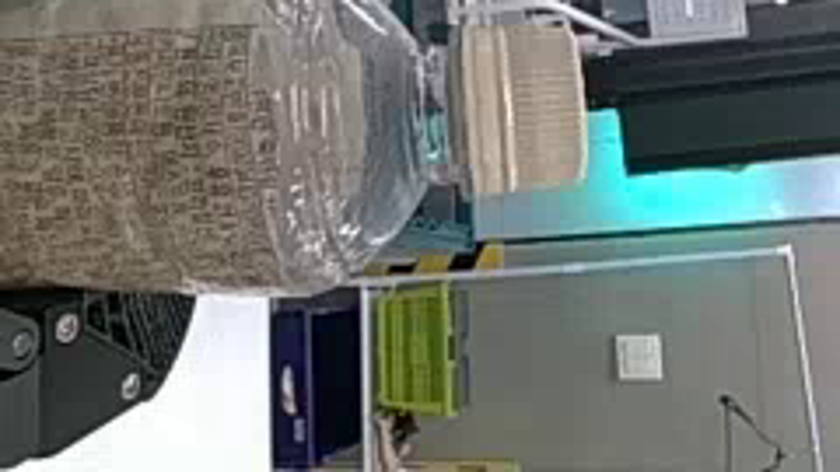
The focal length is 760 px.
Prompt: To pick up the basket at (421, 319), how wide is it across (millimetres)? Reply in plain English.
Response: From the image, the width of the basket at (421, 319) is estimated at 211 millimetres.

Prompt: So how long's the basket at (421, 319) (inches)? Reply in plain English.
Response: The longest visible dimension of the basket at (421, 319) is 12.5 inches.

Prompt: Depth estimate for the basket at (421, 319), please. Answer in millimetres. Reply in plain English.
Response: Measured from the camera, the basket at (421, 319) is 1986 millimetres away.

